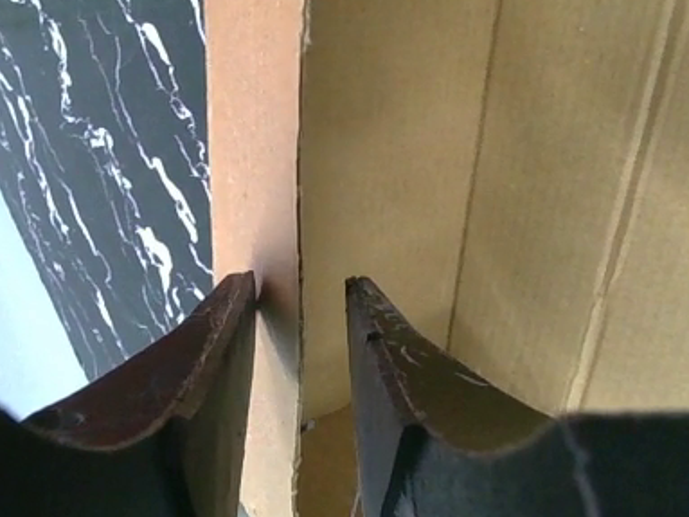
Query: Estimate the distance from the camera to the spot at (578, 36). (Unit: cm) Format: JSON
Result: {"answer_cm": 18.0}
Query: Estimate the depth separation of the spot at (504, 6) relative to the spot at (173, 433). (Unit: cm) Format: JSON
Result: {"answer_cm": 12.3}
Query: Which is closer to the camera if you compare the spot at (191, 233) and the spot at (630, 146)? Format: JSON
Result: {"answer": "spot at (630, 146)"}
Query: Is the spot at (385, 478) nearer to the point the photo was taken from than the spot at (110, 173)? Format: JSON
Result: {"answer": true}
